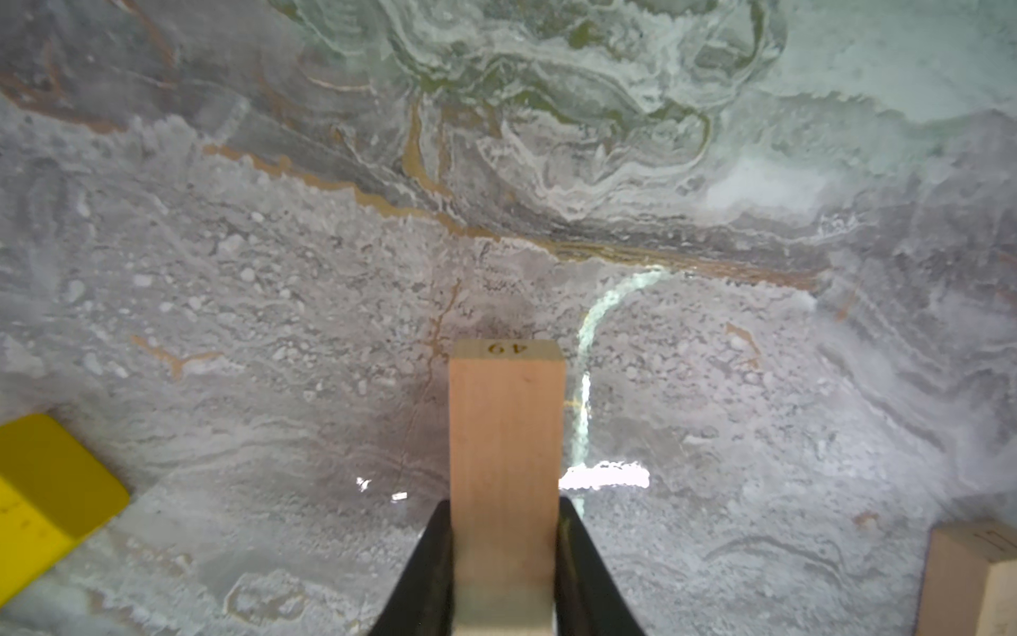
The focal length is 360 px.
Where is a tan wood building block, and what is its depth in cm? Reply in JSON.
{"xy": [506, 376], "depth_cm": 7.4}
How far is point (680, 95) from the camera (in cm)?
9.0
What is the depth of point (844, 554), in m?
0.12
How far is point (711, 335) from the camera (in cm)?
10.1
